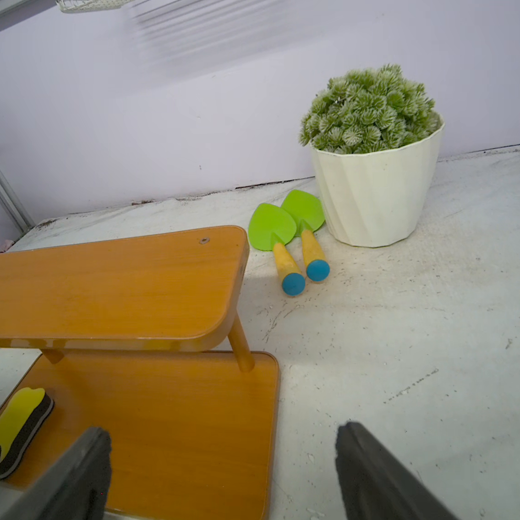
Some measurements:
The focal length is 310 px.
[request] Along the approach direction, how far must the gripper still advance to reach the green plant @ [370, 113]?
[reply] 0.279 m
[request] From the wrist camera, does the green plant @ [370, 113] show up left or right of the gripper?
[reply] Right
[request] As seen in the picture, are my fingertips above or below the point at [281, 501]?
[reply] Above
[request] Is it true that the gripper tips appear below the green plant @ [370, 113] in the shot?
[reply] Yes
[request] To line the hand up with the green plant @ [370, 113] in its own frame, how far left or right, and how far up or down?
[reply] Right: 0.148 m, up: 0.076 m
